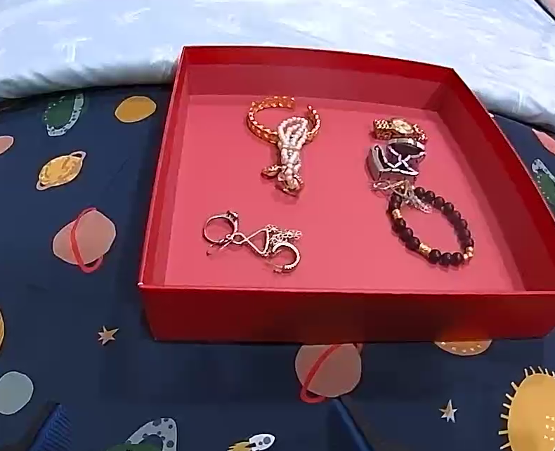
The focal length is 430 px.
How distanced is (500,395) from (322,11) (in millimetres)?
412

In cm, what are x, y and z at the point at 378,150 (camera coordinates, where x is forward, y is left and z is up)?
(32.2, -7.8, 5.8)

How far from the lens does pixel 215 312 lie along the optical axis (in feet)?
0.621

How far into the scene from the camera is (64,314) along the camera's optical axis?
0.702ft

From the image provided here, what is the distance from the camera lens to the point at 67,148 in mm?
313

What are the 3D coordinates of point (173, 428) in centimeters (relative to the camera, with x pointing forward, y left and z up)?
(18.1, 4.7, -9.4)

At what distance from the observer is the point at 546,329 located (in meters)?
0.225

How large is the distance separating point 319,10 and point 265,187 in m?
0.275

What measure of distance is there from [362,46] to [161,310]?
1.085ft

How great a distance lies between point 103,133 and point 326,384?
257 millimetres

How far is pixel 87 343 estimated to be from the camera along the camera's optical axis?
204 millimetres

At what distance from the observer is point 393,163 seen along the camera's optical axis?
1.029 feet

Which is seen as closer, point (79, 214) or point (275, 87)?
point (79, 214)

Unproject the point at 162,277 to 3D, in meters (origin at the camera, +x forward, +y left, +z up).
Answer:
(0.223, 0.061, -0.027)

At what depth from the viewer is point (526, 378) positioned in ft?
0.707

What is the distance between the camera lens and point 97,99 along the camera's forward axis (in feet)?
1.170

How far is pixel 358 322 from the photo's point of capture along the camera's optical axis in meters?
0.202

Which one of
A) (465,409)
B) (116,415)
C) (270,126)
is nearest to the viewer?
(116,415)

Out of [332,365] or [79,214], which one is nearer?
[332,365]

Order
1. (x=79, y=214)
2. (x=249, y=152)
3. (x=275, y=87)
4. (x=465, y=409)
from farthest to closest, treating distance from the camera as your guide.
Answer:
(x=275, y=87)
(x=249, y=152)
(x=79, y=214)
(x=465, y=409)

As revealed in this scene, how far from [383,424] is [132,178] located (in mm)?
225

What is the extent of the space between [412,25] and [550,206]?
0.266m

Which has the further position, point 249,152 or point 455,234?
point 249,152
